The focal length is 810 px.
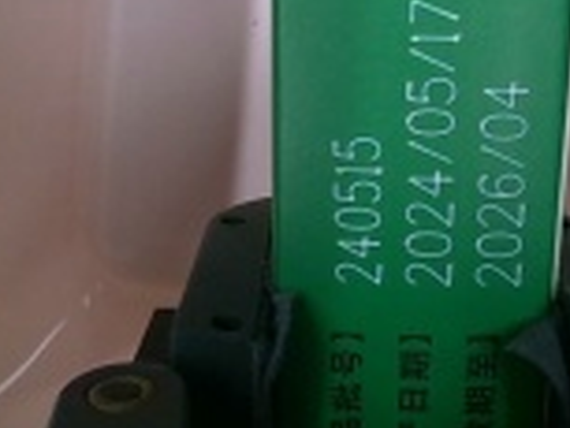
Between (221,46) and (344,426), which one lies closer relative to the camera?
(344,426)

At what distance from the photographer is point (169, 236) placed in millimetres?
275

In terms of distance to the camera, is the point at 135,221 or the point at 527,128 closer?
the point at 527,128

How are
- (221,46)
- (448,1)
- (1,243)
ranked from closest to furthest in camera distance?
(448,1) → (1,243) → (221,46)

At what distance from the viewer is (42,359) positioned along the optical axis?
219 millimetres

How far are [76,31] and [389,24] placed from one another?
0.650 feet

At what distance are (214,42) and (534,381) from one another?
7.77 inches

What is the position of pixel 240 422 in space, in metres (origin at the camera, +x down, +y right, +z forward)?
(0.020, -0.004, 0.079)

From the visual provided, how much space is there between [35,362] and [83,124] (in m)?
0.085

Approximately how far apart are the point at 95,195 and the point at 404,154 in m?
0.206

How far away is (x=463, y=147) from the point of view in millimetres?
79

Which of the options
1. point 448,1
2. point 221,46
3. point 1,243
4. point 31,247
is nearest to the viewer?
point 448,1

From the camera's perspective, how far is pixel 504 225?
81 millimetres

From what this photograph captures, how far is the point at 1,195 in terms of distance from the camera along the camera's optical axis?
8.43 inches

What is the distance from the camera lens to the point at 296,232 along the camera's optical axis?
3.28 inches

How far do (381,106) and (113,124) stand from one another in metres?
0.201

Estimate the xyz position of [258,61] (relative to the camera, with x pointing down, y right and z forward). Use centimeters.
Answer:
(-4.9, -0.8, 26.1)

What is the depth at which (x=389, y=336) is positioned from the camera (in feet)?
0.274

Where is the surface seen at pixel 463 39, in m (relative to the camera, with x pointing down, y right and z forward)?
(-0.017, 0.017, 0.077)

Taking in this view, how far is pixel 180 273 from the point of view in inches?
10.91

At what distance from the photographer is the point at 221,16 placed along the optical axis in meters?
0.259

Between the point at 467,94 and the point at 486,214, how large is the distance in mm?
12

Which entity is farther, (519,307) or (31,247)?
(31,247)
